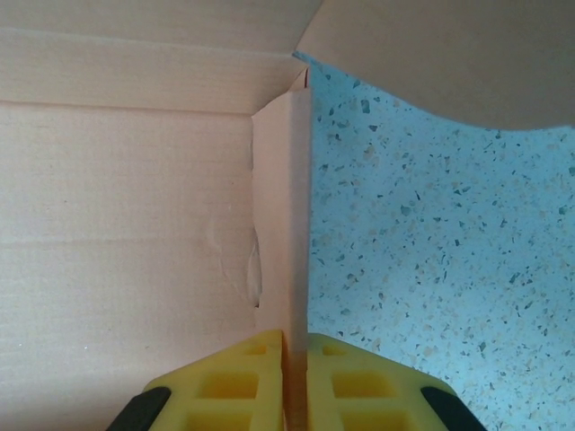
> farther from camera: the paper box at (x=292, y=224) or the point at (x=84, y=406)?
The point at (x=84, y=406).
> what is distance of the point at (x=72, y=109) to the camera
(in m)
0.094 m.
> How much distance separates the camera from the point at (x=539, y=373)? (in m)
0.160 m.
> So how far is the paper box at (x=292, y=224) from the point at (x=399, y=26)? (in m)
0.088 m.
> From the camera, how far is the point at (x=399, y=26)? (in m)
0.119 m.
